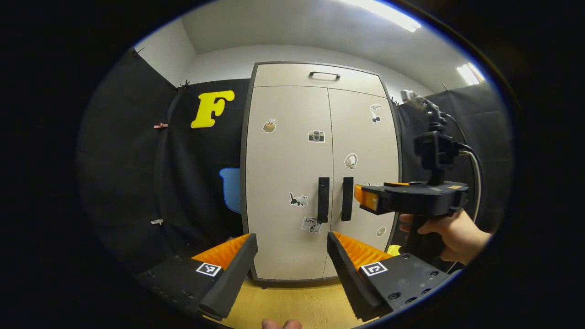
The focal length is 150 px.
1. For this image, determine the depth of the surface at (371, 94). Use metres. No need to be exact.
0.44 m
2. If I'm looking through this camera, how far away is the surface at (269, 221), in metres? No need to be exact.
0.41 m
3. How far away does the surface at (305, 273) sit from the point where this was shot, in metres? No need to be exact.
0.41 m
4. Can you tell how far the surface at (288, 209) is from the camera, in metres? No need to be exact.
0.41 m
